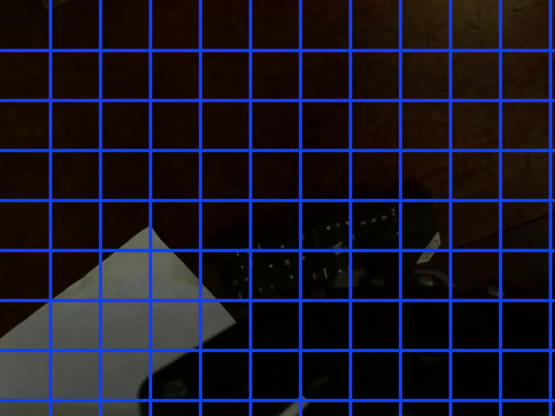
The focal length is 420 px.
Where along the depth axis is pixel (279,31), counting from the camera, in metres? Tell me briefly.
Looking through the camera, pixel (279,31) is about 0.288 m away.

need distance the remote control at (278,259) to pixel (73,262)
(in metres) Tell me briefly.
The remote control at (278,259) and pixel (73,262) are 0.167 m apart.

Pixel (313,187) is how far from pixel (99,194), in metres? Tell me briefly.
A straight line from pixel (99,194) to pixel (313,187) would be 0.161 m long.

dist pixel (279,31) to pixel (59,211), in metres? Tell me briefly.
Pixel (279,31) and pixel (59,211) sit about 0.212 m from each other.

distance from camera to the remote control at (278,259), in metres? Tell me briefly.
The remote control at (278,259) is at a depth of 0.301 m.

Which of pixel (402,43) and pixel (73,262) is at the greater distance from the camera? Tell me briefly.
Comparing pixel (402,43) with pixel (73,262), the object at greater depth is pixel (73,262).

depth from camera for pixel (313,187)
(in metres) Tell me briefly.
The z-distance from the camera to pixel (313,187) is 0.317 m.

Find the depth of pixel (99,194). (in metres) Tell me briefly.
From the viewpoint of this photo, pixel (99,194) is 0.328 m away.

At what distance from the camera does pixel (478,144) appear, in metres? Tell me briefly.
From the lens, pixel (478,144) is about 0.303 m away.

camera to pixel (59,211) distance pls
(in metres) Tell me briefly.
The range from the camera to pixel (59,211) is 0.333 m.

